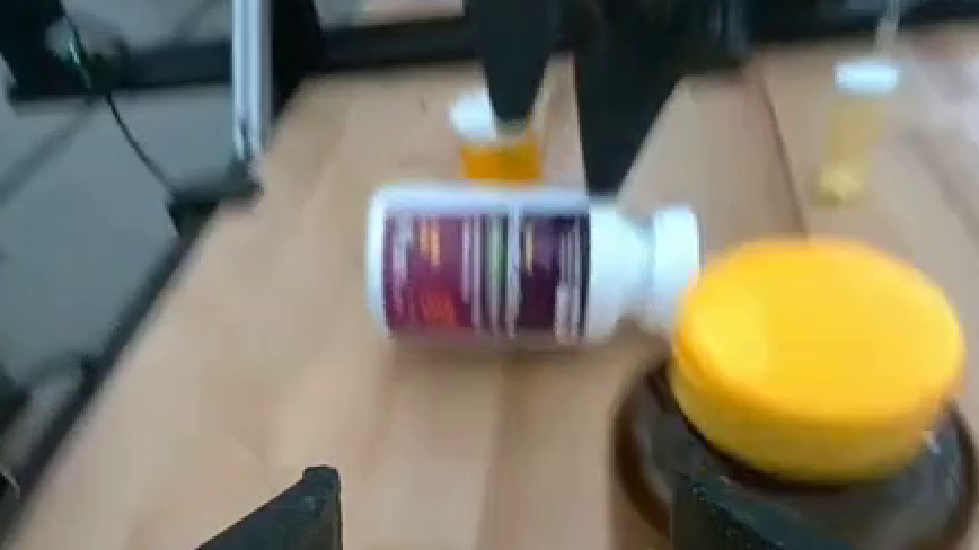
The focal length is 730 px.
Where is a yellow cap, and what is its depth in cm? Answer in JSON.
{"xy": [817, 368], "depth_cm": 11.9}
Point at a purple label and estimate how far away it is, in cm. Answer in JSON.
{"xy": [486, 269], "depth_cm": 27.5}
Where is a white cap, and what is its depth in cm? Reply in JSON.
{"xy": [682, 246], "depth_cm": 27.9}
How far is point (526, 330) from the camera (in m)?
0.286
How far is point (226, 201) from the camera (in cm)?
46.1
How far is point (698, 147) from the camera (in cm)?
42.4
